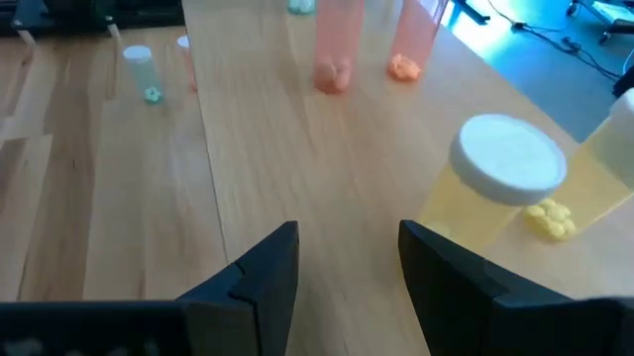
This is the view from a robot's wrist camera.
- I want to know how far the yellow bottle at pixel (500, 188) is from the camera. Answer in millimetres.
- 75 mm
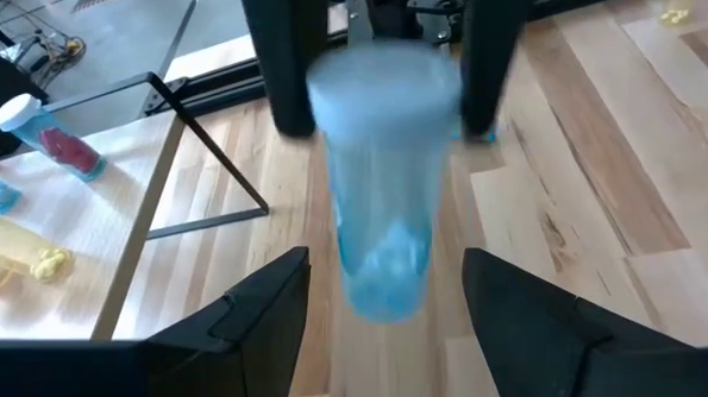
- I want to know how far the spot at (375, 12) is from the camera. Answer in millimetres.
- 444 mm
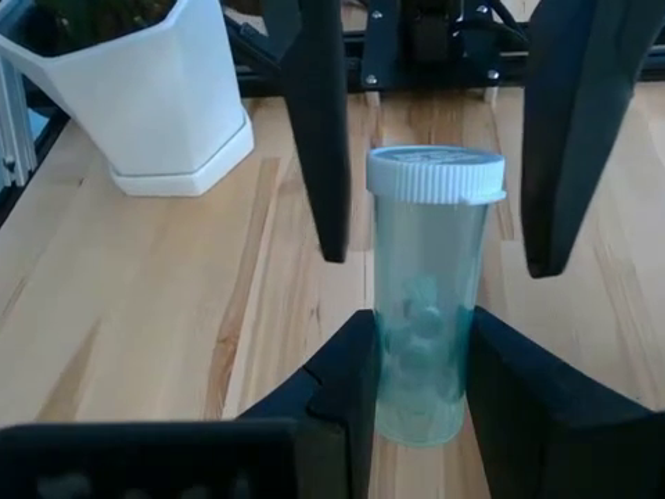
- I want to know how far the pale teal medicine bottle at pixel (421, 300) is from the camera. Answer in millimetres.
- 94 mm
